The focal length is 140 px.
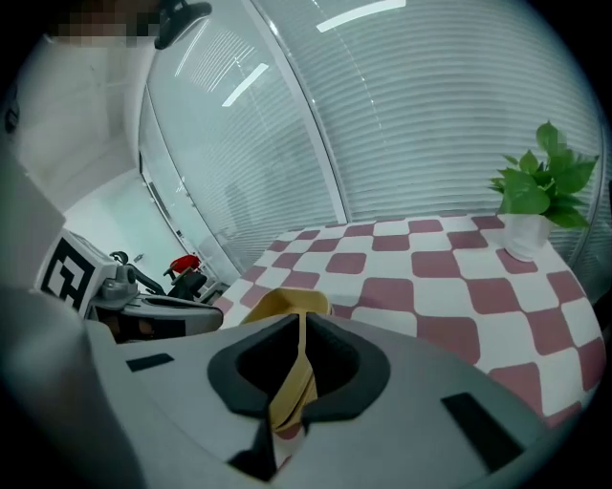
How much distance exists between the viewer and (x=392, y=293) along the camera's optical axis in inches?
7.77

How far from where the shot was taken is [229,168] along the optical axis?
1.963ft

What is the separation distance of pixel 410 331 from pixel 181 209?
180.5 cm

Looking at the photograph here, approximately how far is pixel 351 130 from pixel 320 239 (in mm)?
321

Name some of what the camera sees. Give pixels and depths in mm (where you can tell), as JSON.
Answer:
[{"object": "white pot", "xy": [528, 233]}, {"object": "yellow container", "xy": [283, 306], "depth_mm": 210}]

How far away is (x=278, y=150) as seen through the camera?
448 millimetres

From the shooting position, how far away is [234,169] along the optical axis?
1.928ft

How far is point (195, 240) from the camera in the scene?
1439 millimetres

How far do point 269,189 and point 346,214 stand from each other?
0.331 metres

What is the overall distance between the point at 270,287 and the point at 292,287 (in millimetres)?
59

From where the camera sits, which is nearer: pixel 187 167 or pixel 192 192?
pixel 187 167

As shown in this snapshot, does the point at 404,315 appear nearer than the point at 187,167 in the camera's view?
Yes

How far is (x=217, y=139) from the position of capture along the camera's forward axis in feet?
1.732

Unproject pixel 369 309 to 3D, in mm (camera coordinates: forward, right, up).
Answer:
(192, 95, -102)

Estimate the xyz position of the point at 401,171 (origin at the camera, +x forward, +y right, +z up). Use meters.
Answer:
(0.319, 0.251, 0.183)

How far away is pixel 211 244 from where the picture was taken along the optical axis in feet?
3.995

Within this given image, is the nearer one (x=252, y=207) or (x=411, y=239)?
(x=411, y=239)

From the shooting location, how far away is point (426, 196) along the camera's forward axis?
0.314 meters
